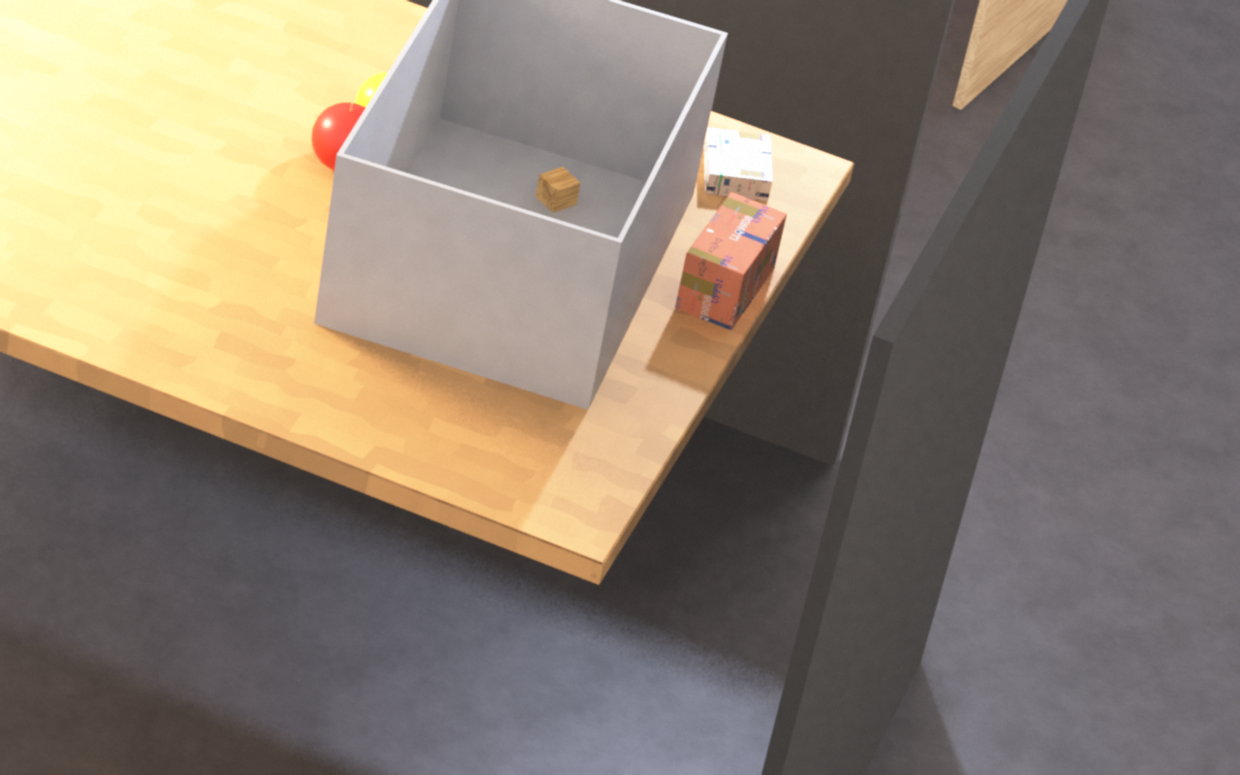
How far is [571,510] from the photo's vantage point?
3.905 metres

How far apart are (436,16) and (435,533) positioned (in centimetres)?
90.5

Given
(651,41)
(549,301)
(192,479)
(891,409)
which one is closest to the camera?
(891,409)

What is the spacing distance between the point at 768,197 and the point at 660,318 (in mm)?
257

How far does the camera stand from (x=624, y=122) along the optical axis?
429.1cm

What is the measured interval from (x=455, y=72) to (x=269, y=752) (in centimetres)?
83.1

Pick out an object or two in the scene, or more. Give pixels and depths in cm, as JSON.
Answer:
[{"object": "box", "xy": [737, 164], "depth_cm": 433.7}]

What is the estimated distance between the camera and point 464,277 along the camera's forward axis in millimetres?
3969

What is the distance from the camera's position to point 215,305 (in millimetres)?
4060

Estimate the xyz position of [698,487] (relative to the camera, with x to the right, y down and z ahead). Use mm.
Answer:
(101, 128, 5010)

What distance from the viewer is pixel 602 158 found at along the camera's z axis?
4.329m

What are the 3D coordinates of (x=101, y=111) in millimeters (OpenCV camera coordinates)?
(-565, -300, 4280)

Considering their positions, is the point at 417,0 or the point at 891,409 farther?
the point at 417,0

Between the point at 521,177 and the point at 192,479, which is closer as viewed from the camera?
the point at 521,177

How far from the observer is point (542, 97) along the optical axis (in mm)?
4303

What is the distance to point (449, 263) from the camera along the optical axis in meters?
3.963

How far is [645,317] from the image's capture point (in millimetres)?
4155

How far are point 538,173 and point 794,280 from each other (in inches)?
27.67
